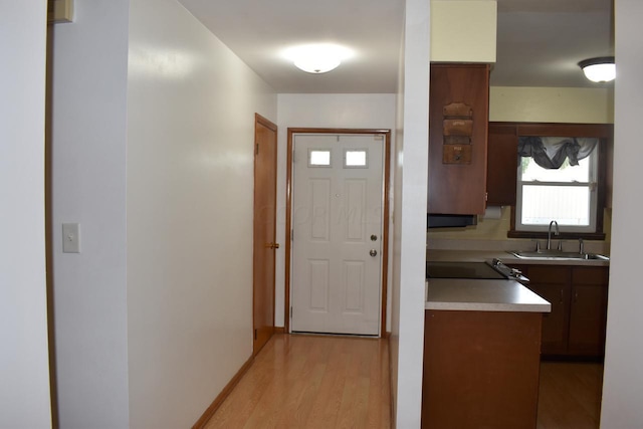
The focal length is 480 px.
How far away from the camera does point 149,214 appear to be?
2207 millimetres

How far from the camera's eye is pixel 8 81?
985 millimetres

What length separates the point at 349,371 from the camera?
3941 millimetres

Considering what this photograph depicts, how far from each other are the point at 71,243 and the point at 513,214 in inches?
158

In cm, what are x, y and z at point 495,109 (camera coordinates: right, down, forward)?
(171, -104, 470)

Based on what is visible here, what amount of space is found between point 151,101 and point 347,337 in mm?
3355

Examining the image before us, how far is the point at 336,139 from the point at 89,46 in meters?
2.99

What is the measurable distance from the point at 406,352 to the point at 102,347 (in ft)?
4.57

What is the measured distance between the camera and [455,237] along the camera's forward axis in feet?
15.8

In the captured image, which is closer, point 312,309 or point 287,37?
point 287,37

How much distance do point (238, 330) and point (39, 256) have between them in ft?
8.89

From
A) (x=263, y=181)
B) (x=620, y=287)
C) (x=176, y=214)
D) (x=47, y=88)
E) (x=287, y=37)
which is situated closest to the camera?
(x=620, y=287)

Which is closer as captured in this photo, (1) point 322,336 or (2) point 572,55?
(2) point 572,55

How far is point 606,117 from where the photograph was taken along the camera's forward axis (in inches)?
183

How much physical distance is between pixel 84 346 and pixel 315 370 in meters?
2.22

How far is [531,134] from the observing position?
4625 mm

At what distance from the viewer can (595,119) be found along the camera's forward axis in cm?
465

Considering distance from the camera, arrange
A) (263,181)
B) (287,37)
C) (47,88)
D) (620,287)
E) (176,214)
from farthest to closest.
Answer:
(263,181), (287,37), (176,214), (47,88), (620,287)

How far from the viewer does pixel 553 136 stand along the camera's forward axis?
4.66 m

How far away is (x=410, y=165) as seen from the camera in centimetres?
228

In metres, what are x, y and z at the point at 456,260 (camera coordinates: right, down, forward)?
(1.13, 0.39, 4.02)

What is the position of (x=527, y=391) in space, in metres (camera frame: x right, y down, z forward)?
(1.06, 0.91, 2.46)

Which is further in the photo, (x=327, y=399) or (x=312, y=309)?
(x=312, y=309)
